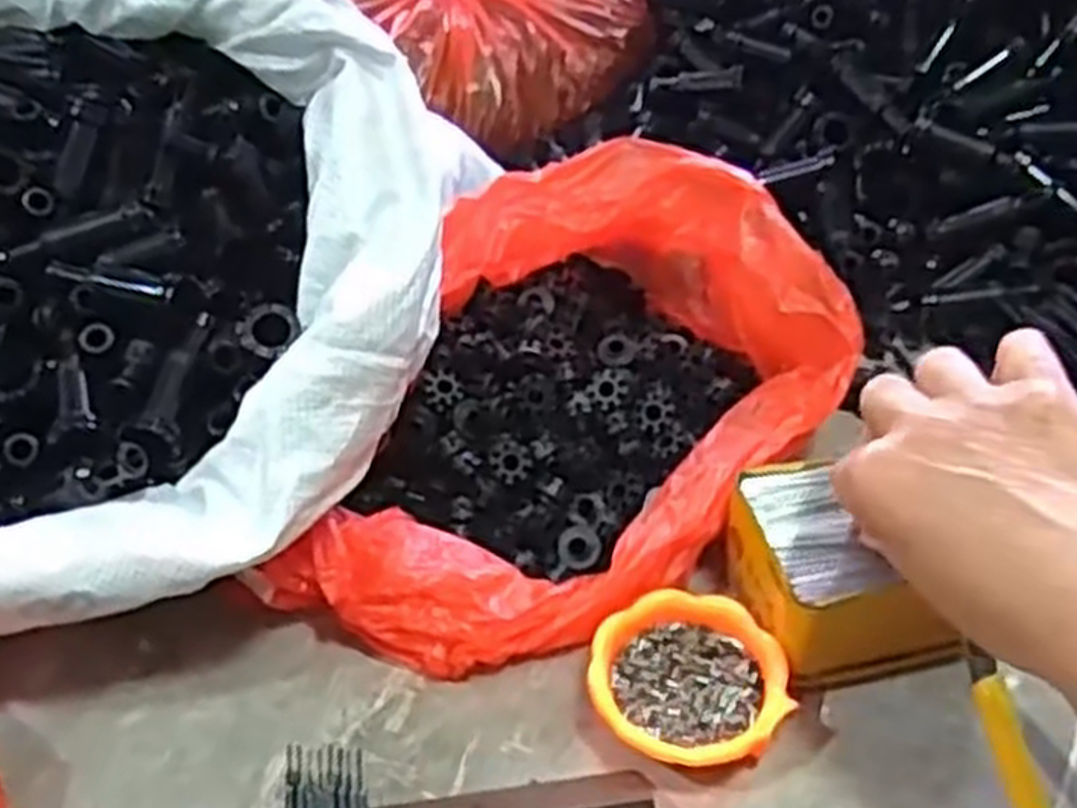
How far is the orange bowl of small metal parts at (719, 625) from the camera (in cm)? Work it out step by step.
Endpoints: (586, 679), (789, 679)
Real size: about 8.2 cm
Size in pixels = 789 - 586 = 203 px
Focal length: about 1150 px
Depth = focal length * real size / size in pixels = 1150 * 8.2 / 203 = 46.5 cm
